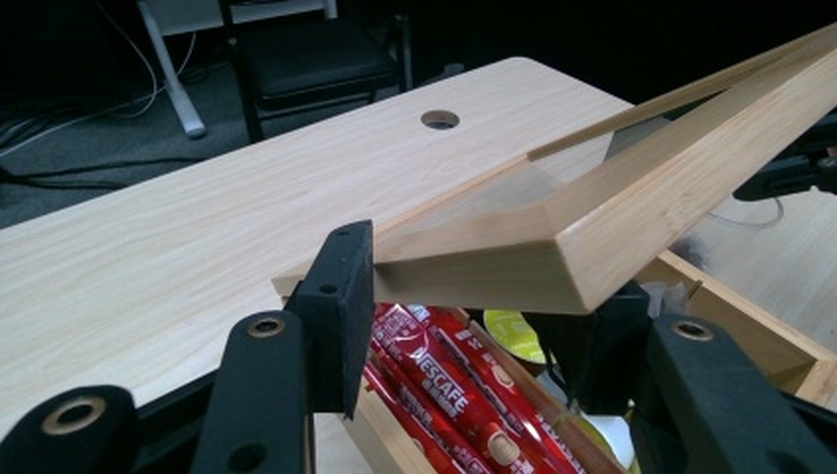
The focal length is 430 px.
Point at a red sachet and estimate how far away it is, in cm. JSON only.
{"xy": [419, 354], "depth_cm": 22.5}
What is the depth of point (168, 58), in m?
1.710
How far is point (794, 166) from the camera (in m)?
0.263
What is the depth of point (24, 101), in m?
1.755
